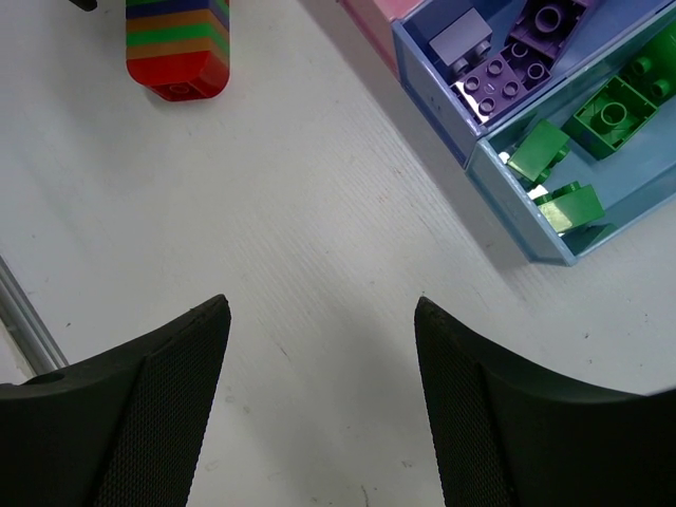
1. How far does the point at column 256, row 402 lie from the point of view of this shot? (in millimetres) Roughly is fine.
about 302 millimetres
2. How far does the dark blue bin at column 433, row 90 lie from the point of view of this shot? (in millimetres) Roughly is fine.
about 219 millimetres
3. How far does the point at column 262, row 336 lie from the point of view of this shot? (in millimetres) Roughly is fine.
about 301 millimetres
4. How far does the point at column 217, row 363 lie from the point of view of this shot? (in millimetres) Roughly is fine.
about 135 millimetres
